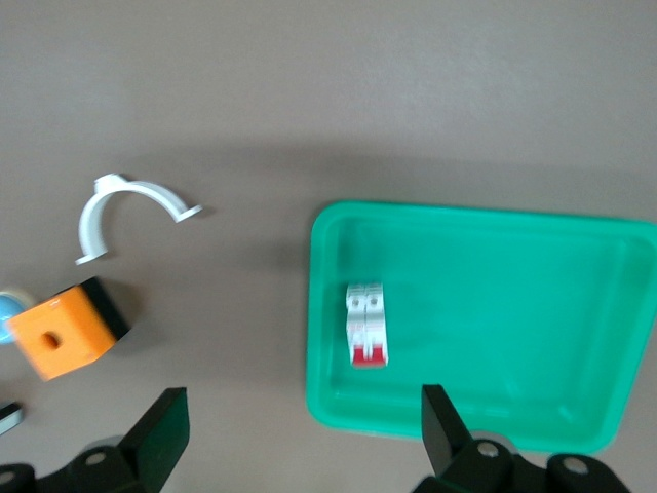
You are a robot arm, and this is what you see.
how much left or right till im lined up with the white-grey circuit breaker near (368, 325) About 4.7cm right, I think.
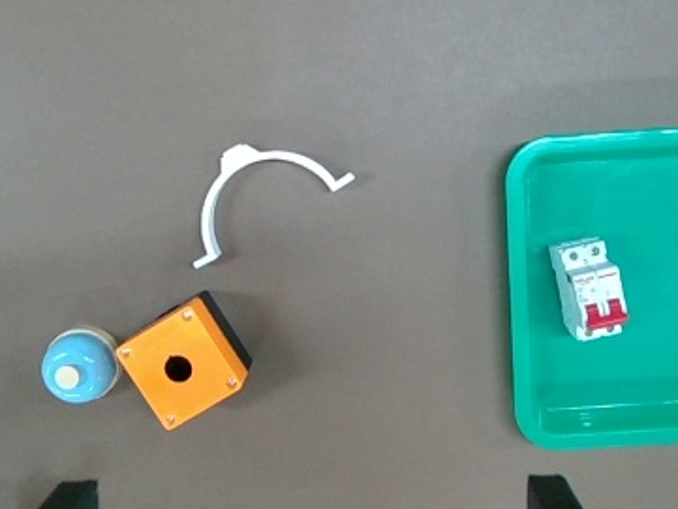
how much left or right till im lined up with the breaker near (592, 290) About 19.1cm right, I think.
